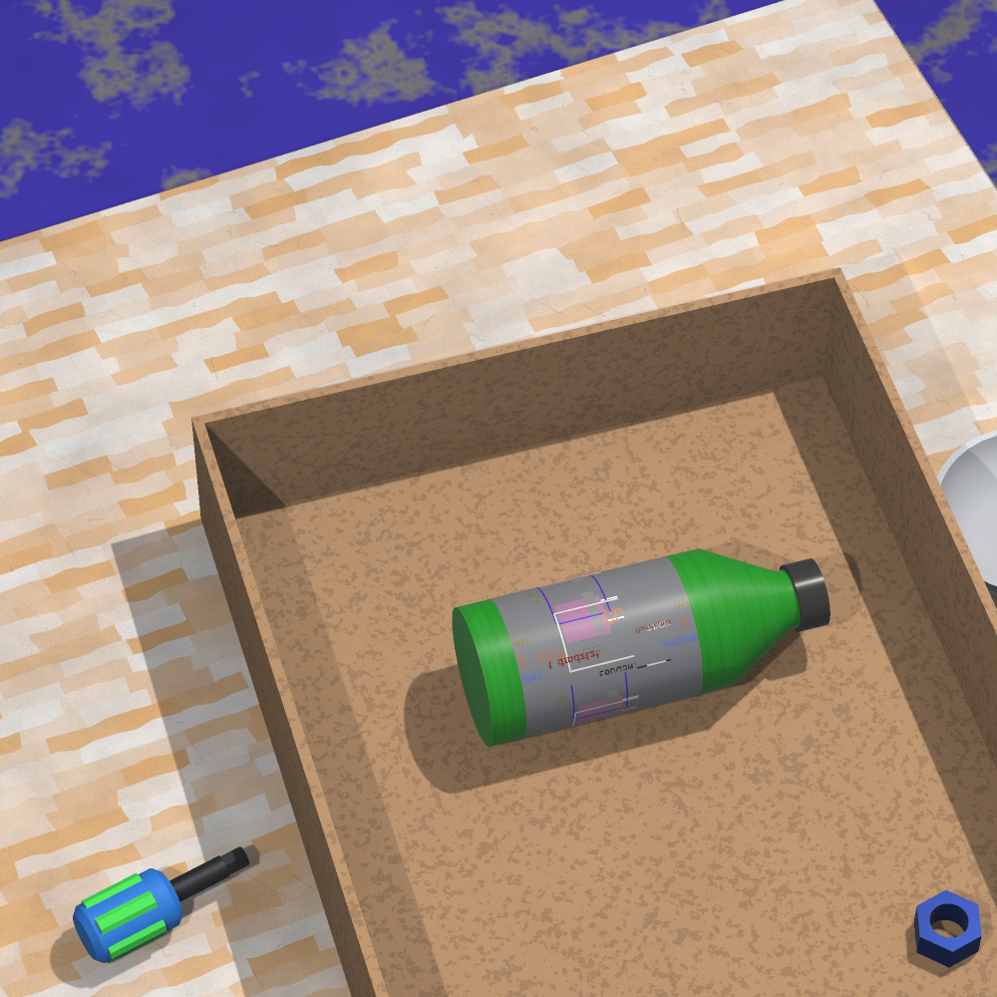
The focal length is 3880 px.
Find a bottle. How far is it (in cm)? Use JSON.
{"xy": [625, 639], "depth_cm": 163.8}
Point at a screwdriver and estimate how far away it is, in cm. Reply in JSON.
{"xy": [145, 906], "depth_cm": 159.7}
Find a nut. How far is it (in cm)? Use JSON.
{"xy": [955, 913], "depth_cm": 161.8}
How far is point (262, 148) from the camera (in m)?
2.700
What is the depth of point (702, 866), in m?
1.638
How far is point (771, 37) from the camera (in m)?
1.925
